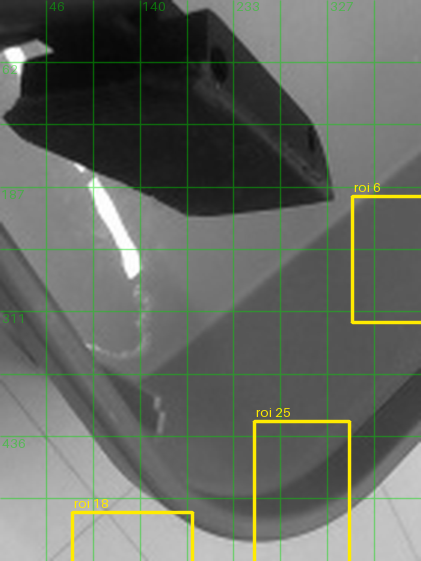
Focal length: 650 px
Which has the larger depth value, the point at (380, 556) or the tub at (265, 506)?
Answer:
the point at (380, 556)
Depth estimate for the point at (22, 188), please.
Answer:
around 18.0 cm
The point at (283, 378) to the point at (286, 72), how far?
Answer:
around 10.4 cm
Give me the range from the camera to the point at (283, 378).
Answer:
around 16.4 cm
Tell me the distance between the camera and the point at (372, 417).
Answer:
around 13.6 cm
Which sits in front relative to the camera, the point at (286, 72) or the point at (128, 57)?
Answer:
the point at (128, 57)
